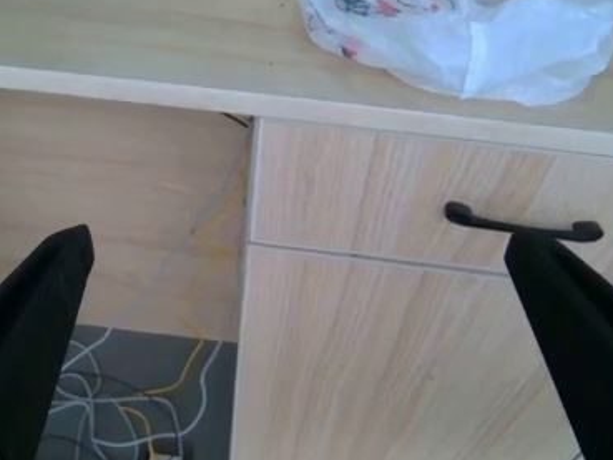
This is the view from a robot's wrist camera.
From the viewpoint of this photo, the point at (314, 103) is 39.1 cm away.
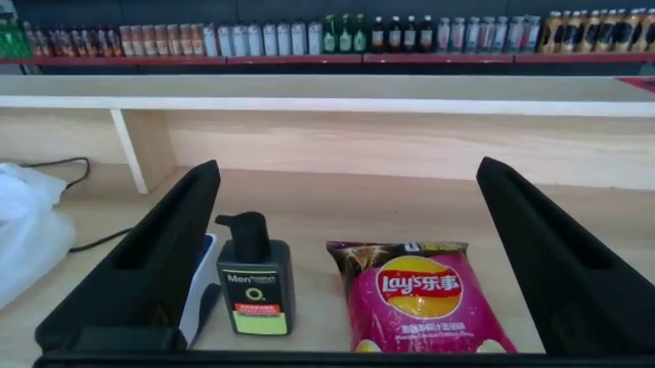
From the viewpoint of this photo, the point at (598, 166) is 46.2 cm away.
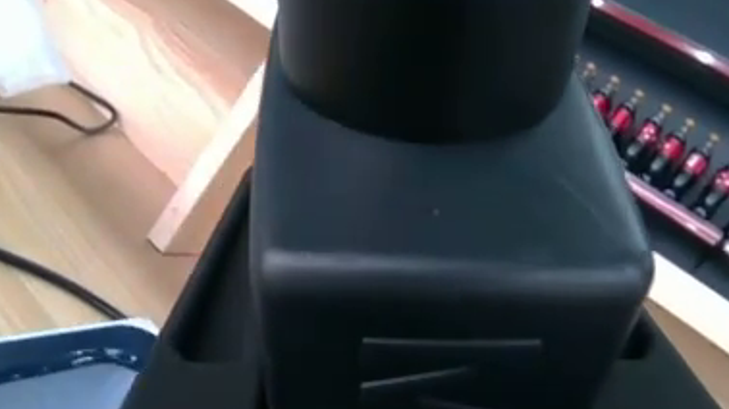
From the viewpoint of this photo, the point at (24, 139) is 41.1 cm away.
